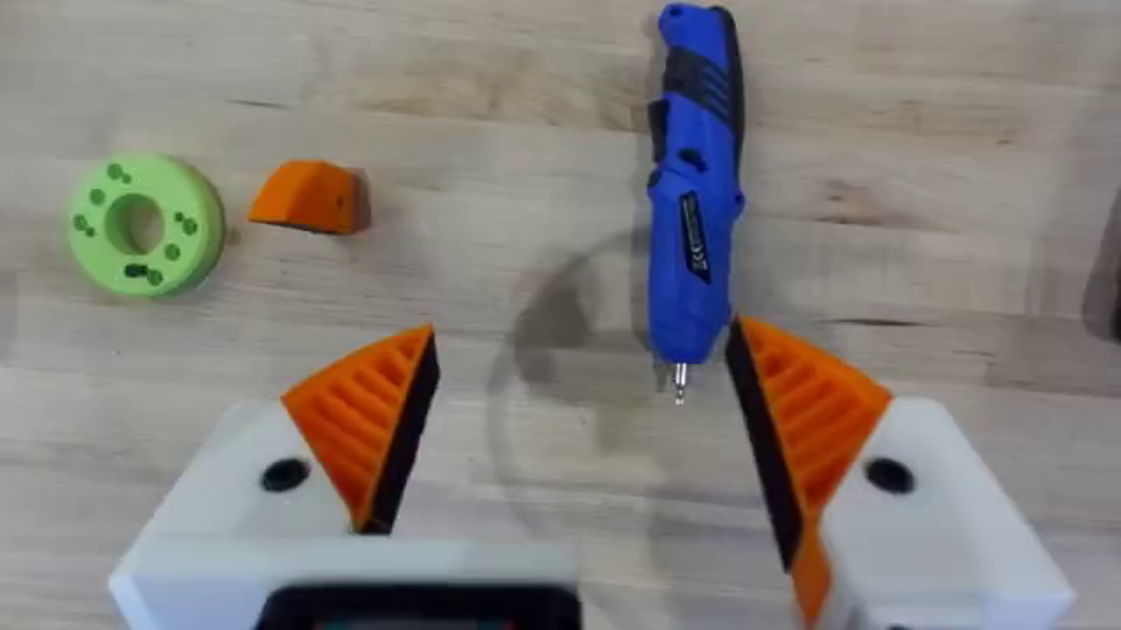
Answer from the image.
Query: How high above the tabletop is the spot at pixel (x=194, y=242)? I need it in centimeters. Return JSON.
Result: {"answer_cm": 2.0}
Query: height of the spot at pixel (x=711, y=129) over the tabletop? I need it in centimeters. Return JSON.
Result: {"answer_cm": 3.9}
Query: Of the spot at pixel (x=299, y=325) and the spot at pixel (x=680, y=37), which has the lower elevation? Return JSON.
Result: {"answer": "spot at pixel (x=299, y=325)"}
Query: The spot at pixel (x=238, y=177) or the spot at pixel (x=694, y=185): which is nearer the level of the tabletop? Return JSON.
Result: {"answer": "spot at pixel (x=238, y=177)"}
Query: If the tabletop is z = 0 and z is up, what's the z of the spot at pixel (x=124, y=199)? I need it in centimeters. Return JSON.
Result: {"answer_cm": 1.6}
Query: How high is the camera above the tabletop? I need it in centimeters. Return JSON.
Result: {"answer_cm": 40.2}
